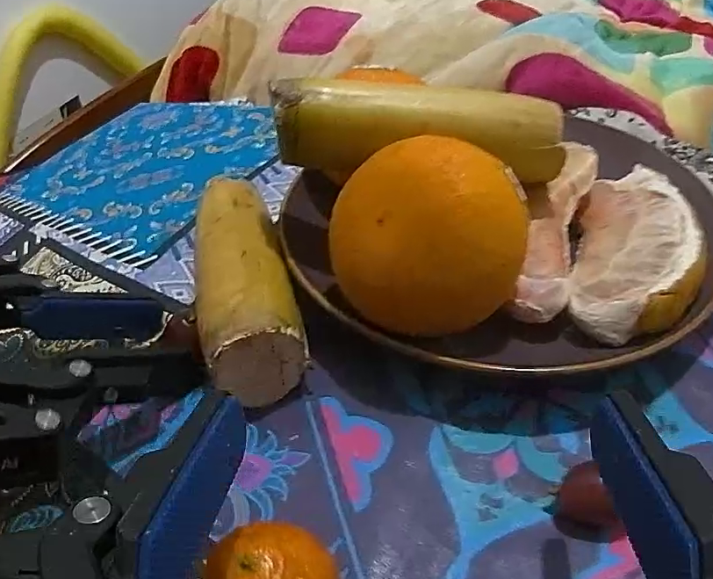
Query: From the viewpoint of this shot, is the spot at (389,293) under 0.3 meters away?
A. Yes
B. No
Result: A
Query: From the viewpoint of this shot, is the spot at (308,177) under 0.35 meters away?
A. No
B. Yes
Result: B
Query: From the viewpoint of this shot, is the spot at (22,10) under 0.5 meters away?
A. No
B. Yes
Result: A
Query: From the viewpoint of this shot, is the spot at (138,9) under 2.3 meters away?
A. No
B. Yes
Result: B
